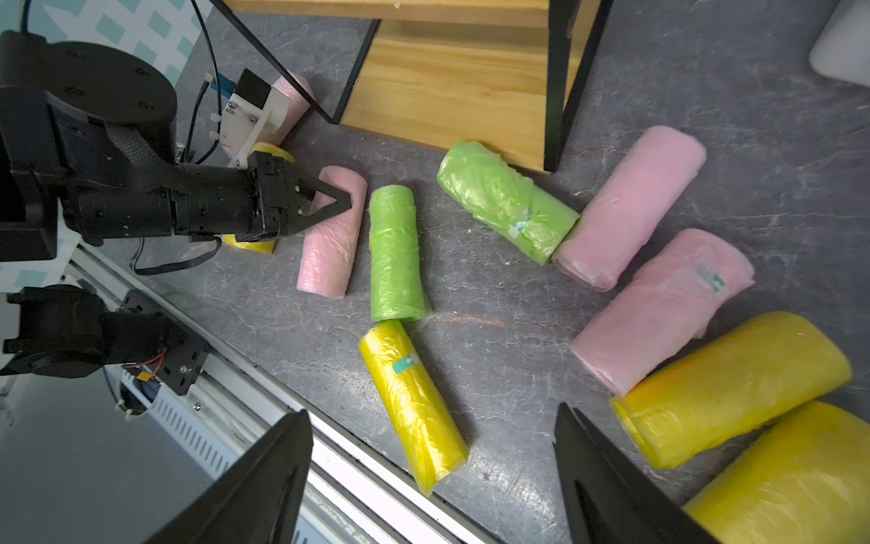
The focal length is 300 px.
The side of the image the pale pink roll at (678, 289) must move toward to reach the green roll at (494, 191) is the left.
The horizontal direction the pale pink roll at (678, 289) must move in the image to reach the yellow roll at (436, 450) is left.
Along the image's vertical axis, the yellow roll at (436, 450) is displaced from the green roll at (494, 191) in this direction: down.
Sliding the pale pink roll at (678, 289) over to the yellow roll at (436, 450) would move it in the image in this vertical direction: down.
